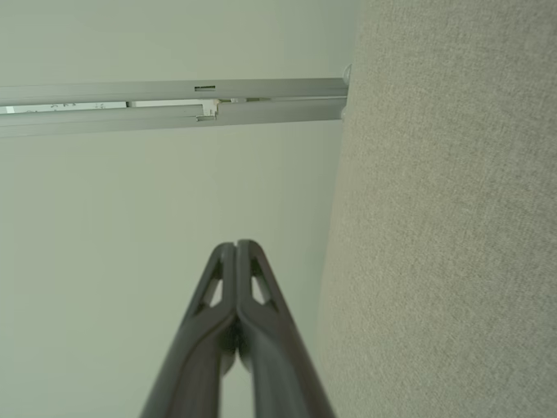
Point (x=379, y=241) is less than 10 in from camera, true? No.
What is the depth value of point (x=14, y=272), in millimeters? About 676 mm.
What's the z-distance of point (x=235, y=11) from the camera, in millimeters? About 585 mm.
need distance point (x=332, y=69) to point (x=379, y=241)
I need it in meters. About 0.383 m.
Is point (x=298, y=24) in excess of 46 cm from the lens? Yes.
